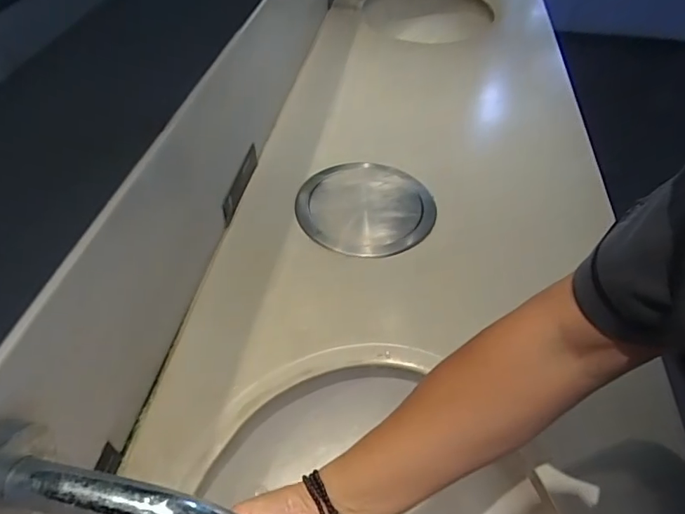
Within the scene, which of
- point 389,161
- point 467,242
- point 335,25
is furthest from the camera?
point 335,25

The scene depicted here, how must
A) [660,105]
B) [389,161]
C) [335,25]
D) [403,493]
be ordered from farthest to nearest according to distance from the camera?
[660,105]
[335,25]
[389,161]
[403,493]

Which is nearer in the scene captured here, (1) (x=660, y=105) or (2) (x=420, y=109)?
(2) (x=420, y=109)

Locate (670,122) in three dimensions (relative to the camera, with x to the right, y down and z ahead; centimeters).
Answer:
(122.5, -50.2, 184.3)

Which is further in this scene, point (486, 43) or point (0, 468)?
point (486, 43)

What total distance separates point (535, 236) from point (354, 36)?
2.240 feet

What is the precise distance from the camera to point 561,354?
322 millimetres

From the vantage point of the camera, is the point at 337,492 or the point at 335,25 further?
the point at 335,25

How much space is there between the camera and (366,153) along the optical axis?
0.806m

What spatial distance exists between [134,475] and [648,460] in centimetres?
48.2

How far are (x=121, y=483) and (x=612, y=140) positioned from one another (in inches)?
78.42

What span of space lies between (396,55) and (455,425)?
954 millimetres

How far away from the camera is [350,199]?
0.711 m

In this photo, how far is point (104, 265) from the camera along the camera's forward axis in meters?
0.574

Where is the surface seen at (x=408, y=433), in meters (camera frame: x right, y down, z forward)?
(0.048, 0.128, 0.359)

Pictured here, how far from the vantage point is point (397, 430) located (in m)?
0.363

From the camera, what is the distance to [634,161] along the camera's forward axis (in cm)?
178.0

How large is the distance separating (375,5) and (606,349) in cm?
118.7

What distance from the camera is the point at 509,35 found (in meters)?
1.121

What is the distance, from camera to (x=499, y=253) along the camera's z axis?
66.8 cm

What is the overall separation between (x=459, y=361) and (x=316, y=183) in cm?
42.9

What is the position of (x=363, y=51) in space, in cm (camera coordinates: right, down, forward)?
(4.6, -45.2, 108.6)

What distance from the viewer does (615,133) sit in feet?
6.043
